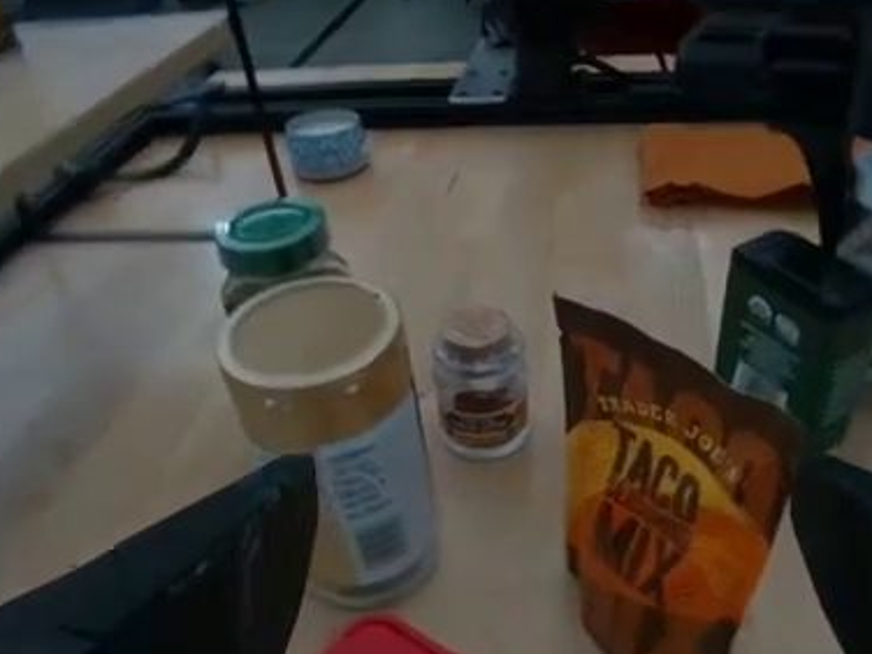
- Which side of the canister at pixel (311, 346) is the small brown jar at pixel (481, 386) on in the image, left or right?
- right
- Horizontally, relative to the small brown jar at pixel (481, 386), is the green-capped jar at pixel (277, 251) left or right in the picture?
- left
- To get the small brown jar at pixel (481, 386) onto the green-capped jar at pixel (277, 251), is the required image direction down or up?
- up
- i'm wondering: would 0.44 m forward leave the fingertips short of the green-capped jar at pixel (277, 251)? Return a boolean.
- false
